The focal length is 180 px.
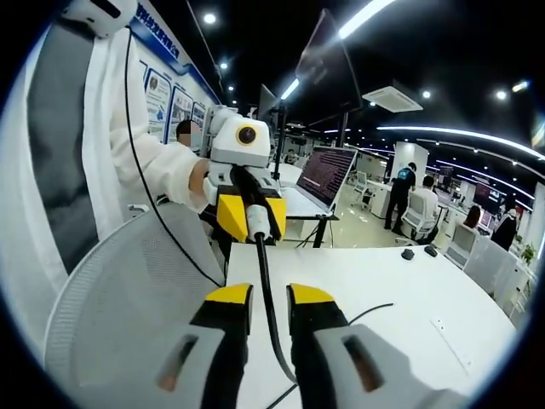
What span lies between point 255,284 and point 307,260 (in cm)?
21.8

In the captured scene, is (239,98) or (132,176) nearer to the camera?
(132,176)

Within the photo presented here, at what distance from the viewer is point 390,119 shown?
366.1 centimetres

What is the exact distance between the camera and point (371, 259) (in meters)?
0.62

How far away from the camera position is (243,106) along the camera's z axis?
14.593 ft

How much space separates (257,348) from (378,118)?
546.6 cm

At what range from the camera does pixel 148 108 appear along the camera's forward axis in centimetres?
148.0

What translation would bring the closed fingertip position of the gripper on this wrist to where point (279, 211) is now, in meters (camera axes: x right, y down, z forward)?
(0.003, -0.056, 0.040)

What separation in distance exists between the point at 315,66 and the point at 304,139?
434.2cm

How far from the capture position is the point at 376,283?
48.0cm

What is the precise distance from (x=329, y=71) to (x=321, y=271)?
669 millimetres

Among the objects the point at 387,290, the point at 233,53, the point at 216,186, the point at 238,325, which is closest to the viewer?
the point at 238,325

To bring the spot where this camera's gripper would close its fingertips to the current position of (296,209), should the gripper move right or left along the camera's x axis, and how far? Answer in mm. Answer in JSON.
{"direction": "right", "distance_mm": 83}

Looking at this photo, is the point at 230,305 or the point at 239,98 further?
the point at 239,98

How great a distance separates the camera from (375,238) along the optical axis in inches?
101.53

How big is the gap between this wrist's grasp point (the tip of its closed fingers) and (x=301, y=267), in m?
0.44

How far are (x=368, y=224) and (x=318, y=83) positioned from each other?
10.460 feet

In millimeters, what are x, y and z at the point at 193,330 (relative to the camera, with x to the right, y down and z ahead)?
(-33, 53, 57)

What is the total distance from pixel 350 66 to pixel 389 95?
2858mm

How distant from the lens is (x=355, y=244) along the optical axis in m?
2.32

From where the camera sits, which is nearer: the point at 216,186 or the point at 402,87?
the point at 216,186

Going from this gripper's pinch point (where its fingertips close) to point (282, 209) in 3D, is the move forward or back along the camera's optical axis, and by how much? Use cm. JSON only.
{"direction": "forward", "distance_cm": 4.6}

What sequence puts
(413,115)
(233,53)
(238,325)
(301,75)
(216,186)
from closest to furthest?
(238,325)
(216,186)
(301,75)
(233,53)
(413,115)

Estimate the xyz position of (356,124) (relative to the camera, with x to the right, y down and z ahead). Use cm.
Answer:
(260.8, -249.8, 472.7)

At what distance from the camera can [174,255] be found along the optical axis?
0.28 meters

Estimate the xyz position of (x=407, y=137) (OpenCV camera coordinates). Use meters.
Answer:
(4.493, -2.255, 4.396)

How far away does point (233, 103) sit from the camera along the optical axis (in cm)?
444.8
